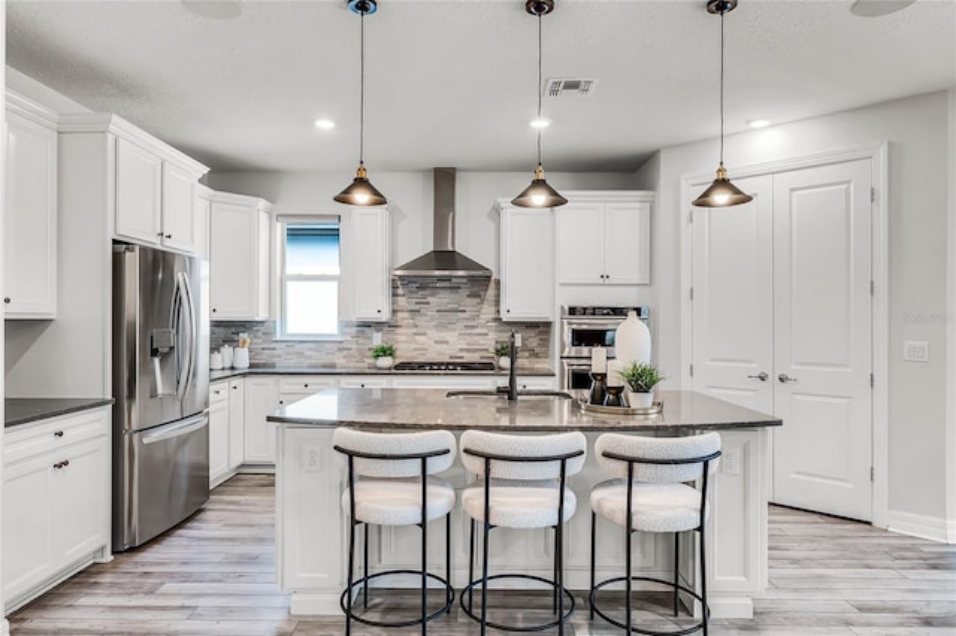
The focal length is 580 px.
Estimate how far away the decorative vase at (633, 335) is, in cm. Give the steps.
Edges: (632, 310), (632, 364)
Actual span ≈ 26.8 cm
Span in pixels = 364 - 310 = 54 px
Distance = focal length × actual span / span in pixels = 580 × 26.8 / 54 = 287.9 cm
